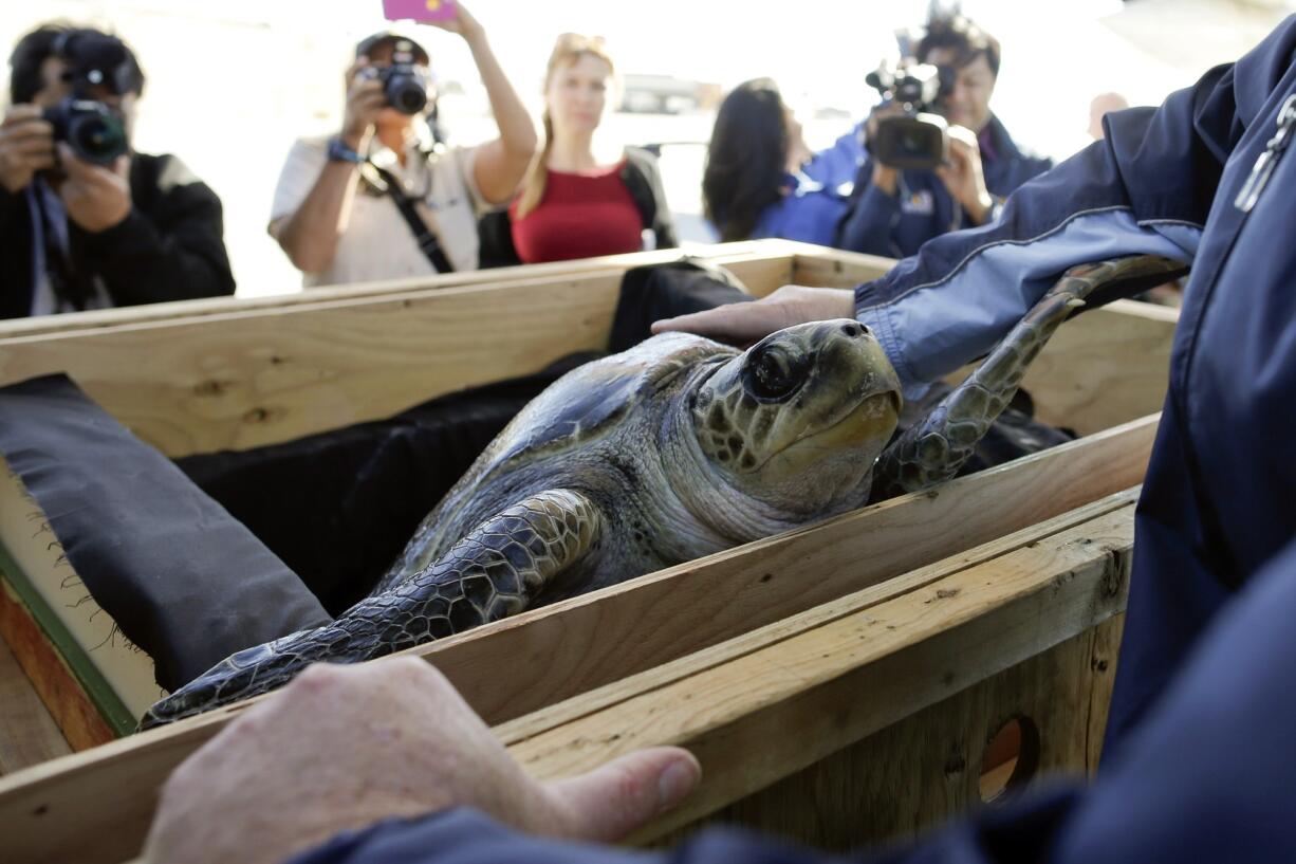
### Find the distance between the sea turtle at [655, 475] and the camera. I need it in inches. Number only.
44.4

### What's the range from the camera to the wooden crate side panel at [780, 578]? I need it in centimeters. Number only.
90.6

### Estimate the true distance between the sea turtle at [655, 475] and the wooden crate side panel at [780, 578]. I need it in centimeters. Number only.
24.4

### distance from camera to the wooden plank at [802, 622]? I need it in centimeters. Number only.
81.2

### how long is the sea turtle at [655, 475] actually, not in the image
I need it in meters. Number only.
0.887

